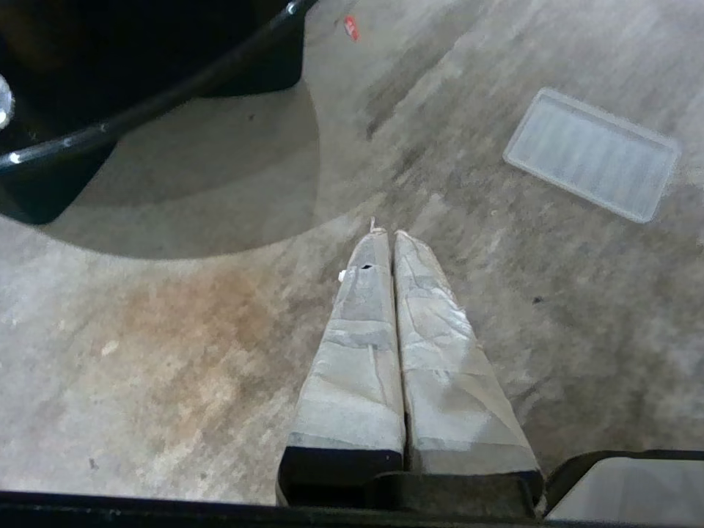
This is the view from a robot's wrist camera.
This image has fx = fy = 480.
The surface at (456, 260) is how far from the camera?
0.774 metres
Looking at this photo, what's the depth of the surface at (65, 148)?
0.360 metres
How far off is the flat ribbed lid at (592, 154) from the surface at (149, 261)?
0.787 metres
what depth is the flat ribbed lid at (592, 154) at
0.844 metres
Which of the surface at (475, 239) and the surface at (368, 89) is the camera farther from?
The surface at (368, 89)
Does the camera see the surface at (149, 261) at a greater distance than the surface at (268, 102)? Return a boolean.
False
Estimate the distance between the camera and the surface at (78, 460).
0.669 metres
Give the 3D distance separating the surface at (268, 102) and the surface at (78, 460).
0.679 metres
